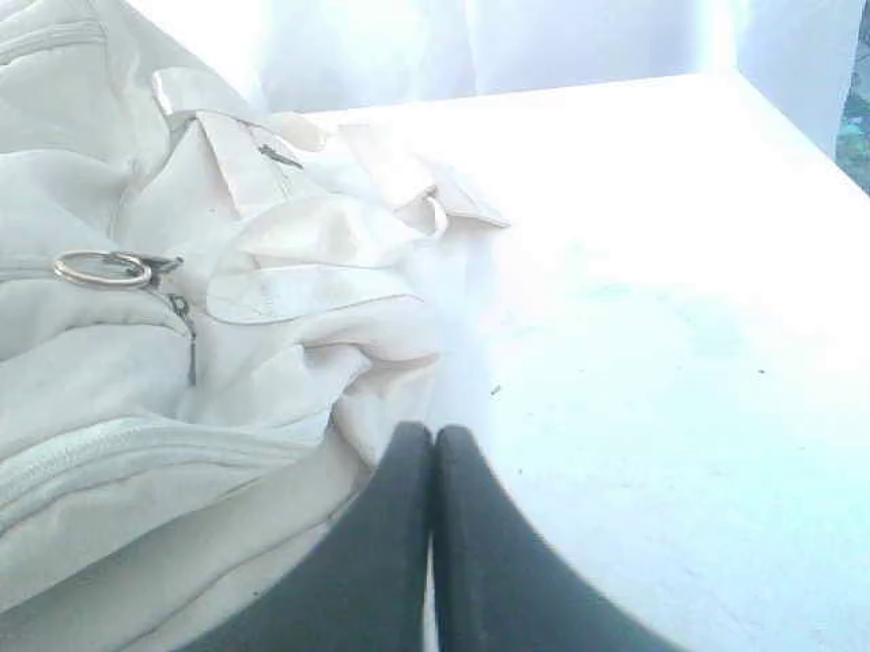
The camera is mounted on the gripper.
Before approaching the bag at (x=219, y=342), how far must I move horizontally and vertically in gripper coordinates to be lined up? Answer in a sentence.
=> It's 90 millimetres to the left and 48 millimetres down in the gripper's frame.
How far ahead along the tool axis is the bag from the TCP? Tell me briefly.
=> Approx. 165 millimetres.
